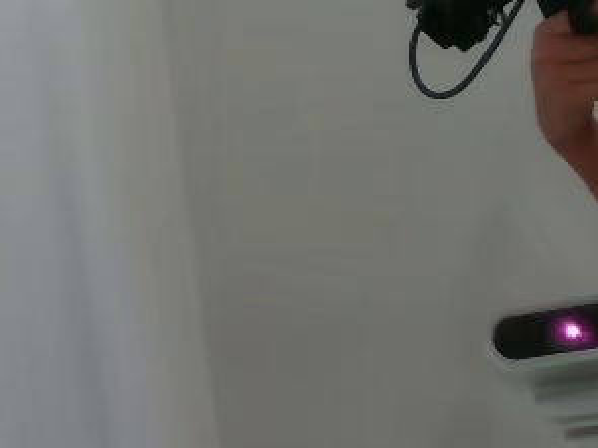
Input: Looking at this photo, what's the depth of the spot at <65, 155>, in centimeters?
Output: about 122.6 centimeters
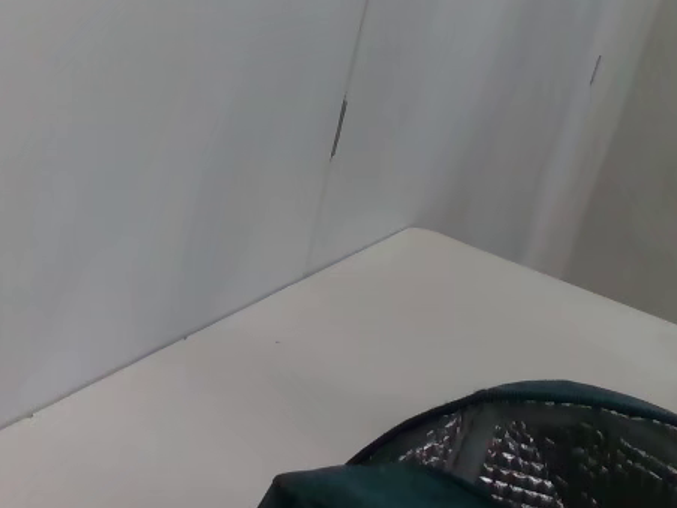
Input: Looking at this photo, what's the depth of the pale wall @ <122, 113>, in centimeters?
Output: about 44.2 centimeters
